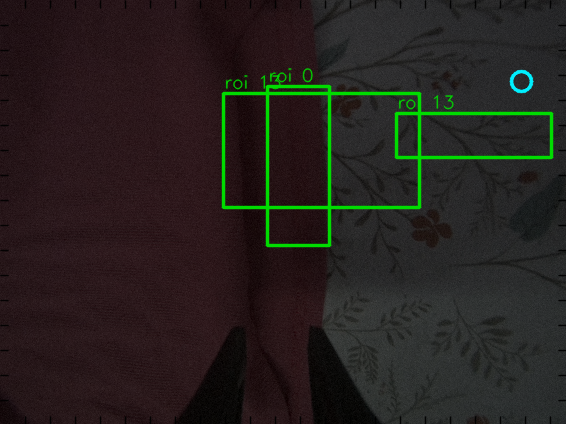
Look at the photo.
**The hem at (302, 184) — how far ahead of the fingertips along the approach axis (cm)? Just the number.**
5.7

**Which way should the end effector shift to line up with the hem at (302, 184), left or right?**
right

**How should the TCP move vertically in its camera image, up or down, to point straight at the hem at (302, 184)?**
up

